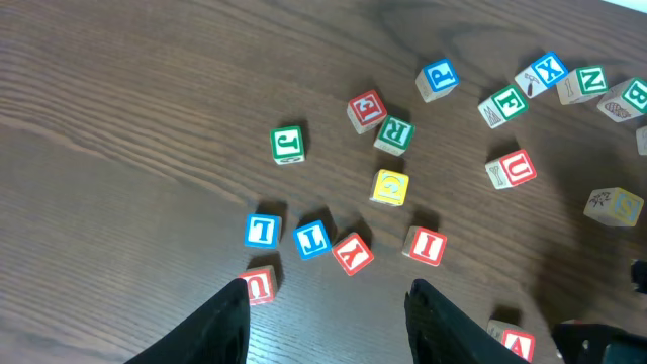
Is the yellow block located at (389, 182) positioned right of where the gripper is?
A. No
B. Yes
B
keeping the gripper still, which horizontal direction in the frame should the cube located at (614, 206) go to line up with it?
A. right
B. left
B
